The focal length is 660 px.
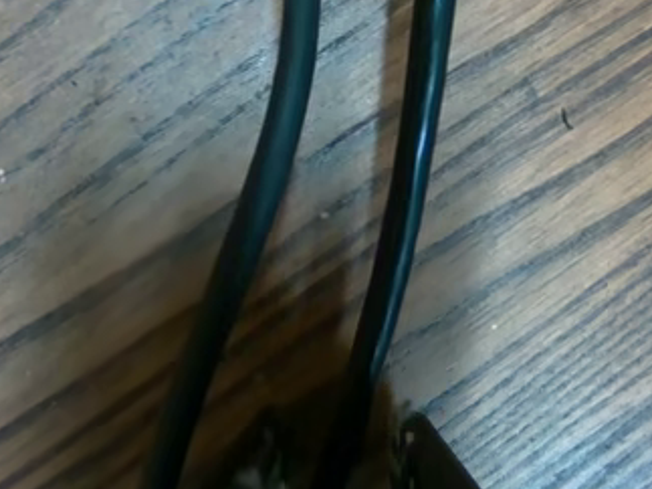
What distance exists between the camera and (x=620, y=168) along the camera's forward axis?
3.97 inches

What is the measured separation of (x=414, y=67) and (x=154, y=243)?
4.7cm

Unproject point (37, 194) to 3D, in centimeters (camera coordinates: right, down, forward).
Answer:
(-4.2, -0.7, 9.6)

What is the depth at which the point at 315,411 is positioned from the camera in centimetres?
10.0

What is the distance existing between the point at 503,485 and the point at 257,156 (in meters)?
0.063

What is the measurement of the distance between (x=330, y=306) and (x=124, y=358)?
0.102 ft

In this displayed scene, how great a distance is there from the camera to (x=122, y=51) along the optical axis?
3.77 inches

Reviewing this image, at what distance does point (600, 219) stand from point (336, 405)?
0.164 feet

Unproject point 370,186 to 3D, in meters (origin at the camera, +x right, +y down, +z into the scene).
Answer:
(0.007, -0.009, 0.099)

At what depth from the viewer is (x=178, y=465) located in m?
0.099

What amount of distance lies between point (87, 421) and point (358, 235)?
0.048m

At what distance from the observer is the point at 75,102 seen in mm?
96

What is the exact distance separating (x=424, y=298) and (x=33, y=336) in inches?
2.27

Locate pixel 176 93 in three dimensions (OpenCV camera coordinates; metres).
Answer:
(-0.022, -0.022, 0.096)

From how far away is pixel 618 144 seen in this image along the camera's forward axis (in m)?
0.101

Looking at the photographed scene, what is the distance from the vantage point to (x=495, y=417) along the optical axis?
102mm

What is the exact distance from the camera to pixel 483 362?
101 millimetres

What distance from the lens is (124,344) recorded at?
0.321 feet
